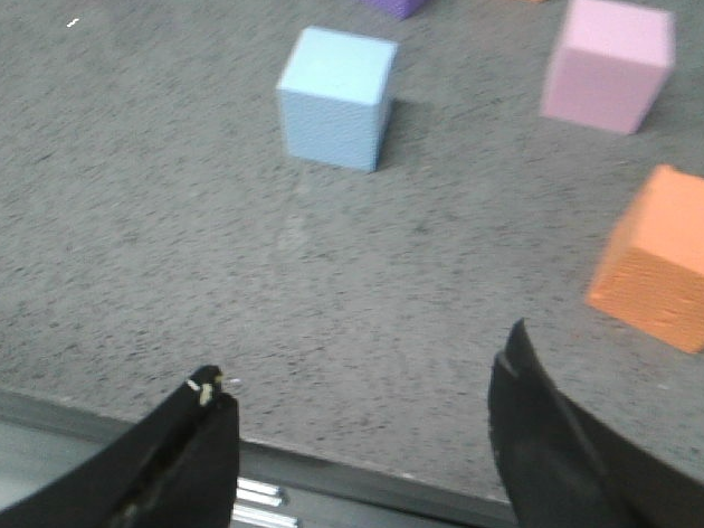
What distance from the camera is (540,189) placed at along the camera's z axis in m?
0.360

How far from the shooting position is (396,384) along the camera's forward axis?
28.9cm

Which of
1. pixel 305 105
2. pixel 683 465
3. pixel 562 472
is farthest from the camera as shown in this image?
pixel 305 105

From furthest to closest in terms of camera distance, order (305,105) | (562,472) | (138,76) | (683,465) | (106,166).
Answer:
(138,76), (106,166), (305,105), (683,465), (562,472)

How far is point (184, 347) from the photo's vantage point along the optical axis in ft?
0.971

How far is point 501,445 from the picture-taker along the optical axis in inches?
4.30

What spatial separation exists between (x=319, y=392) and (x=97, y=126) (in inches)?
9.57

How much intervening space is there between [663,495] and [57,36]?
49.4cm

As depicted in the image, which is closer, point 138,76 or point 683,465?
point 683,465

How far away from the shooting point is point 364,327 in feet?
1.002

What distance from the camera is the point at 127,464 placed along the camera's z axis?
0.255 feet

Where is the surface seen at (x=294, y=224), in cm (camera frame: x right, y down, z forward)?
(-3.6, -2.5, 34.1)

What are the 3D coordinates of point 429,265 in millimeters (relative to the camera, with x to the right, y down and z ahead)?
(46, 1, 327)

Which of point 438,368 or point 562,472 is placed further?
point 438,368

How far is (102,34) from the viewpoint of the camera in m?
0.432

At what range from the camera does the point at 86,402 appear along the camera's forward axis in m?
0.280

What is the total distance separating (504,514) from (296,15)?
0.393 meters

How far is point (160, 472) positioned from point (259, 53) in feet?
1.314

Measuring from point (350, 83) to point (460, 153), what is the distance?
96 mm

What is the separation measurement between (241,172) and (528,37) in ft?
0.859

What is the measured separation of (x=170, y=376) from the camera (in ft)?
0.944

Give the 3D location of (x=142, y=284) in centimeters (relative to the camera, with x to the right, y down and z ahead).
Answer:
(-12.0, 1.2, 31.5)
